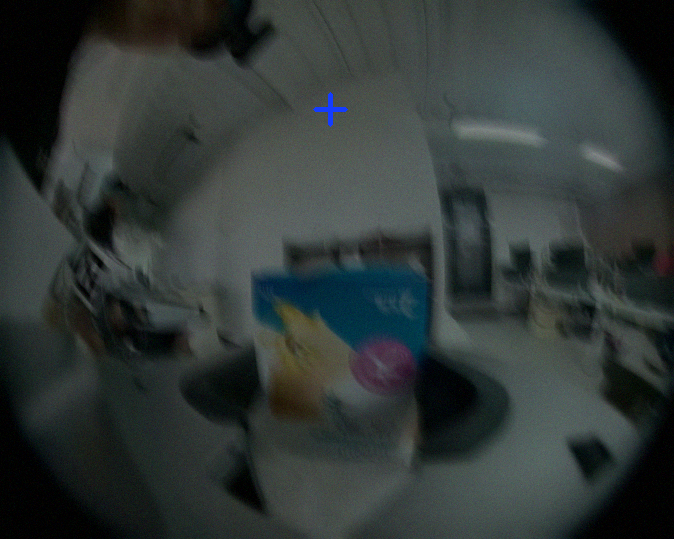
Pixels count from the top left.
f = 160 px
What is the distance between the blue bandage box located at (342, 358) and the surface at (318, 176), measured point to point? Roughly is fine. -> 48 in
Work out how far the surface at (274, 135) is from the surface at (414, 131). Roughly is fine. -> 49 in
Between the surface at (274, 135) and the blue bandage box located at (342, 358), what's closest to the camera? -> The blue bandage box located at (342, 358)
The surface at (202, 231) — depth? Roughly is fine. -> 66 in
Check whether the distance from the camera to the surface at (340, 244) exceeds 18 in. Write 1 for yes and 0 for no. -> 1
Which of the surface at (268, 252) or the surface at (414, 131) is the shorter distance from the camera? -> The surface at (414, 131)
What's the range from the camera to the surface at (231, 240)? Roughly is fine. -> 56 in
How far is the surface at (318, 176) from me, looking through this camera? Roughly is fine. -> 41 in
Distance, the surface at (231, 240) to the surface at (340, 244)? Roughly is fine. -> 49 in
